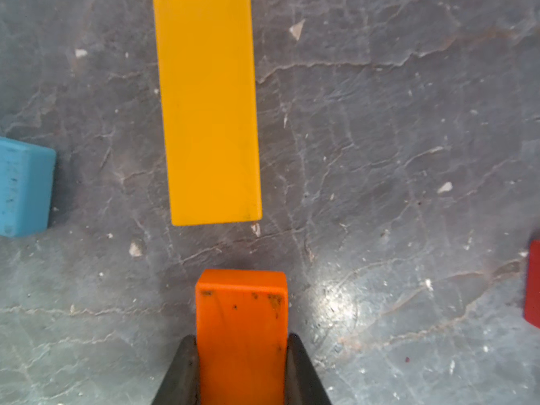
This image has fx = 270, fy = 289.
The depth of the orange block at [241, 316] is 8.3 centimeters.
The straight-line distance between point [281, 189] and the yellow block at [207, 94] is 4.1 centimeters.
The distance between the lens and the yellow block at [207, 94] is 8.4 centimeters.
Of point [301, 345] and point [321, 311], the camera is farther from point [321, 311].
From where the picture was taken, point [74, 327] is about 10.0 centimeters away.
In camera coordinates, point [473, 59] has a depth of 10.5 centimeters.
